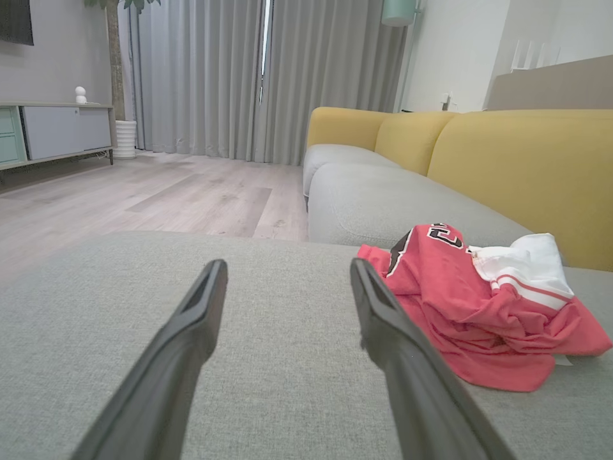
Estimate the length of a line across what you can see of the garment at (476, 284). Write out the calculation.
Actual size: about 16.5 cm
Opposite edges: (443, 224), (535, 389)
Apparent size = sqrt((535 - 443)^2 + (389 - 224)^2) = 189 px
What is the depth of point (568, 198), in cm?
77.0
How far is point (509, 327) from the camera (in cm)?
24.6
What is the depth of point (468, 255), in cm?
30.9
